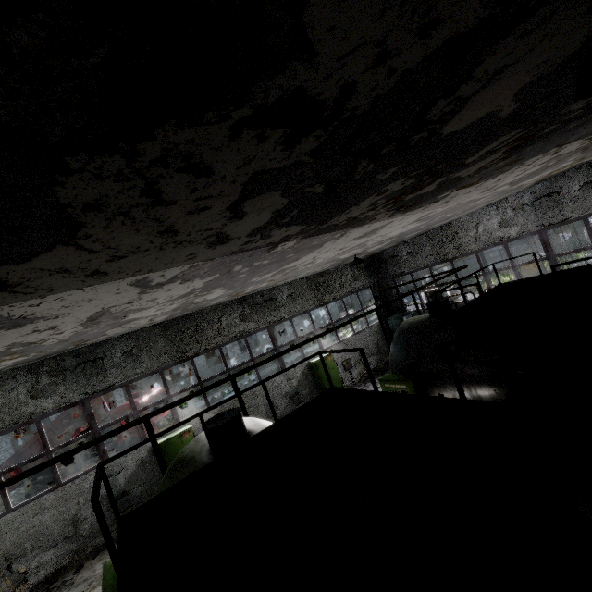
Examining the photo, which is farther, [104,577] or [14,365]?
[14,365]

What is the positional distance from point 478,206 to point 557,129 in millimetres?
9099

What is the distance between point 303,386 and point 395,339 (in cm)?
681

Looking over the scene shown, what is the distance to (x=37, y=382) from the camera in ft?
33.5

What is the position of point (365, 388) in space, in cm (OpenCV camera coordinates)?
(382, 503, 1619)

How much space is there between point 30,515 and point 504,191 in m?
19.1

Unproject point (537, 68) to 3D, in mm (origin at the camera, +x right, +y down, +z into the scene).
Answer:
(2003, -1881, 2451)

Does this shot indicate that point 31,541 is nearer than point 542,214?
Yes

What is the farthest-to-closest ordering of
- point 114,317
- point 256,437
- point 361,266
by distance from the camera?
point 361,266 → point 114,317 → point 256,437

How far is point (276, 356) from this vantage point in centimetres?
834

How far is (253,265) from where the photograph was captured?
6.88 m

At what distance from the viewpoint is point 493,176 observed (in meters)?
6.68

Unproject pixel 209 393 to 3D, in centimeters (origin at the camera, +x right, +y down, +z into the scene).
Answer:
(-856, 966, 2930)

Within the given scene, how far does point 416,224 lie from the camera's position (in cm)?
1080

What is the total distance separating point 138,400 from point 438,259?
18276 mm

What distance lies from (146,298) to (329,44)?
5896 millimetres

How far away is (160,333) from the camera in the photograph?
12.5 meters

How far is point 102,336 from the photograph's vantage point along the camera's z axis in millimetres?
9969

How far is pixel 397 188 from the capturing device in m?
4.65

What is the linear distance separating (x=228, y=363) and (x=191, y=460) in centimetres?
3279

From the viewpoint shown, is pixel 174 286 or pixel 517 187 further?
pixel 517 187

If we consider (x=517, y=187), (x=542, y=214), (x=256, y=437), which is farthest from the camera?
(x=542, y=214)

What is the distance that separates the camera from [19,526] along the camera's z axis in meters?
9.32
